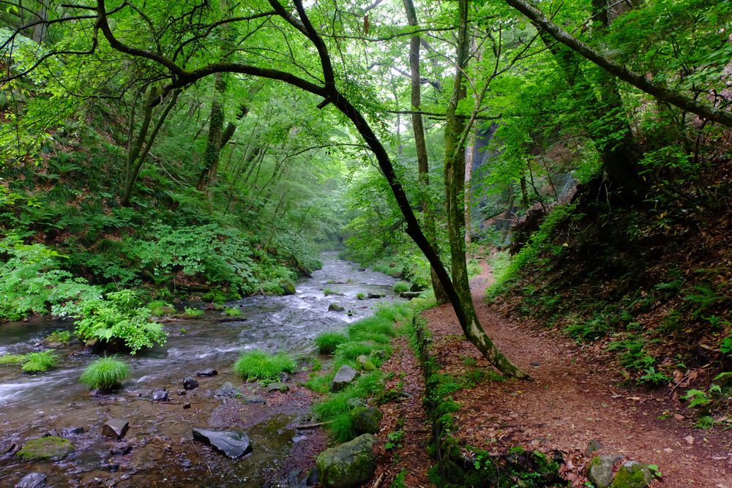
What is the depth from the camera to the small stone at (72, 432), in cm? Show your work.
Opposite edges: (60, 432), (84, 432)
True size across the line of sight ~ 34.4 cm
Size in pixels = 84 - 60 = 24 px
Focal length ~ 340 px
Distance = focal length * true size / size in pixels = 340 * 34.4 / 24 = 487.3 cm
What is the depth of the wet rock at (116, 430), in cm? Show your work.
Opposite edges: (101, 427), (128, 427)
True size across the line of sight ~ 38.4 cm
Size in pixels = 128 - 101 = 27 px
Distance = focal length * true size / size in pixels = 340 * 38.4 / 27 = 483.6 cm
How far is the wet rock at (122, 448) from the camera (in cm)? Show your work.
Opposite edges: (111, 448), (132, 448)
True size across the line of sight ~ 28.2 cm
Size in pixels = 132 - 111 = 21 px
Distance = focal length * true size / size in pixels = 340 * 28.2 / 21 = 456.6 cm
